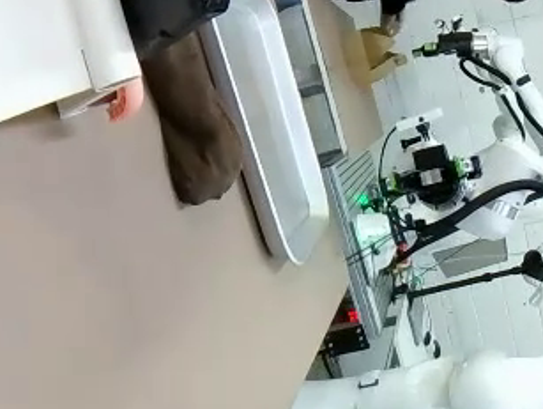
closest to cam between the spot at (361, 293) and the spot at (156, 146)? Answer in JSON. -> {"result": "spot at (156, 146)"}
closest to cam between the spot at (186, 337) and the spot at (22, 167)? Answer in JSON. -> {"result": "spot at (22, 167)"}
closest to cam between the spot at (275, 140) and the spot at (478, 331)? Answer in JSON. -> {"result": "spot at (275, 140)"}
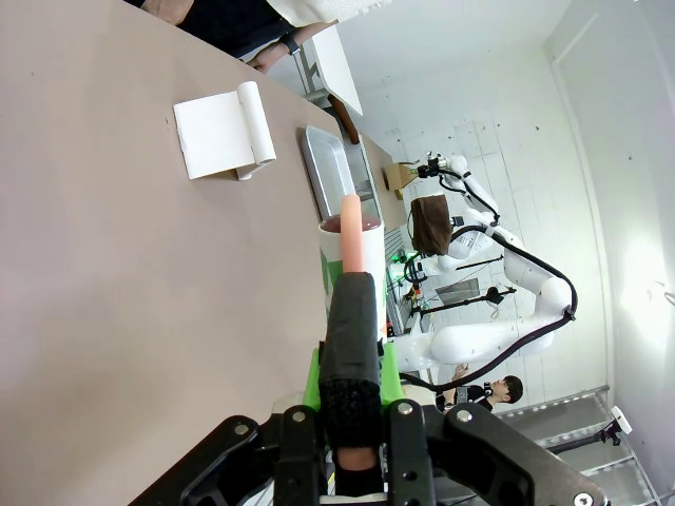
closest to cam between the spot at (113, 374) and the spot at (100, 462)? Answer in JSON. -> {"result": "spot at (100, 462)"}
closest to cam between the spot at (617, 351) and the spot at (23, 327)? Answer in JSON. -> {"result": "spot at (23, 327)"}
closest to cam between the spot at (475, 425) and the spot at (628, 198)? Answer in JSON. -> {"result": "spot at (475, 425)"}
